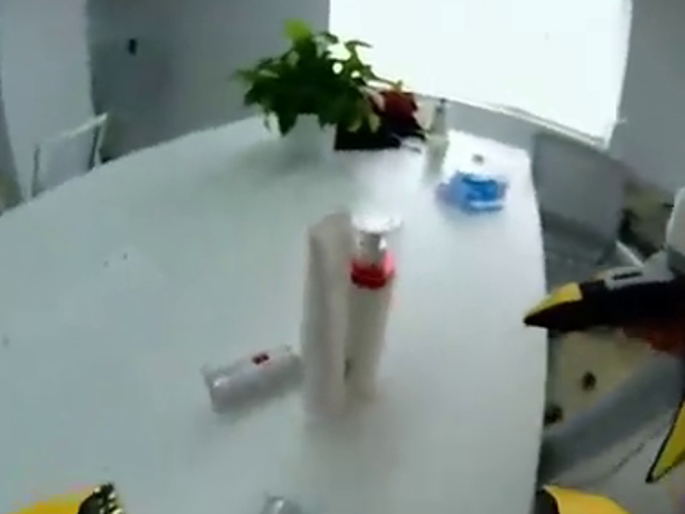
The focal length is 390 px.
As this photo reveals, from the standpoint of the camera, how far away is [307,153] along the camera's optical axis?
0.98m

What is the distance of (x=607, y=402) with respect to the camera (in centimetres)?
26.1

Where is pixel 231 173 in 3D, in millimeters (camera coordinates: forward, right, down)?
(873, -255, -205)

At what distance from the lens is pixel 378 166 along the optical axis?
38.95 inches

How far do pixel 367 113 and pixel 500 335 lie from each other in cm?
72.4

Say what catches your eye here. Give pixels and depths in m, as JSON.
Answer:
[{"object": "tall white squeeze tube", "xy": [326, 309], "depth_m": 0.238}, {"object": "red label", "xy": [260, 358], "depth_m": 0.332}, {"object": "white oval table", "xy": [13, 342], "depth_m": 0.339}, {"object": "red collar", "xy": [371, 273], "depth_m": 0.281}]

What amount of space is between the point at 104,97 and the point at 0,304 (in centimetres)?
298.3

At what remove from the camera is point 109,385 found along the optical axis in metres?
0.31

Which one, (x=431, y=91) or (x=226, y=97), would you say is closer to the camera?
(x=431, y=91)

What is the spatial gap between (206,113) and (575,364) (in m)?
2.71

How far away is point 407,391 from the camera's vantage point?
0.34 meters

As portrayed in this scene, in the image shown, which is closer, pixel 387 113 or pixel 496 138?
pixel 387 113

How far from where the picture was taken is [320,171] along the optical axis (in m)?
0.91

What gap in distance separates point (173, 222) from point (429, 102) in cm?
134.5

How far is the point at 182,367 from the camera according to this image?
0.34 metres

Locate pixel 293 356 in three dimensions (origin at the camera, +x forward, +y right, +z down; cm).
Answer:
(33.5, -4.4, 8.9)

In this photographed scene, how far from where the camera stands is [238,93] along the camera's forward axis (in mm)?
2396

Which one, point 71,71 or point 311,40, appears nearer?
point 311,40
